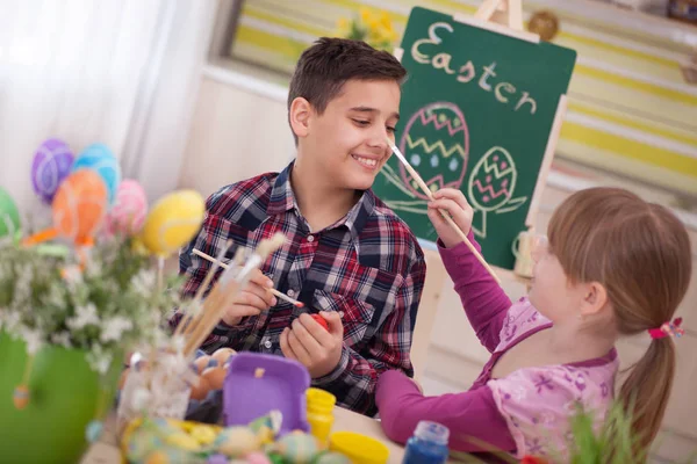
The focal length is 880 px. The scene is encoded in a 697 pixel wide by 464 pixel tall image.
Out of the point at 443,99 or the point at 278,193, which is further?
the point at 443,99

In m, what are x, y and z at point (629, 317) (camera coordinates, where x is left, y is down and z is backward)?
(-0.42, 0.13, -1.33)

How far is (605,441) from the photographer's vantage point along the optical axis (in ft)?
3.34

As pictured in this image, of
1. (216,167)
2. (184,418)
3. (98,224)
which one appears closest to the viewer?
(98,224)

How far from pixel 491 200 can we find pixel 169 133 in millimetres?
1774

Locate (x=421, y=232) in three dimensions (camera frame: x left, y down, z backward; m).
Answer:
(-0.21, 0.00, -2.59)

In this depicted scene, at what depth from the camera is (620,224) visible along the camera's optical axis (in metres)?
1.32

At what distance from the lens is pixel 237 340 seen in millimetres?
1680

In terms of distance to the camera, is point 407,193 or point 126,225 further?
point 407,193

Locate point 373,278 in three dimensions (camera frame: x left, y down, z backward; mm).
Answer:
(-49, 93, -1733)

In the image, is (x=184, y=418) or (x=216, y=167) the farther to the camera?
(x=216, y=167)

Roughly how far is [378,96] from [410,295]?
0.40 meters

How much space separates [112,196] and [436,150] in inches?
69.3

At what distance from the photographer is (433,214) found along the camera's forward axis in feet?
5.53

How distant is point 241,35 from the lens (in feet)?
13.9

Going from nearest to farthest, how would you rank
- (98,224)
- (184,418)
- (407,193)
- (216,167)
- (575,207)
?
(98,224) → (184,418) → (575,207) → (407,193) → (216,167)

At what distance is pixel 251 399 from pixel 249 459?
18 cm

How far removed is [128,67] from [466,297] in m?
2.20

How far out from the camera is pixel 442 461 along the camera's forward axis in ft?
3.49

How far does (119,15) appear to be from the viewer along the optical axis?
330cm

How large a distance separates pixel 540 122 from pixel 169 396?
1835 millimetres

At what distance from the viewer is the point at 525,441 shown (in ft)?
4.16

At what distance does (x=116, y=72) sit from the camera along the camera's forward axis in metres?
3.41
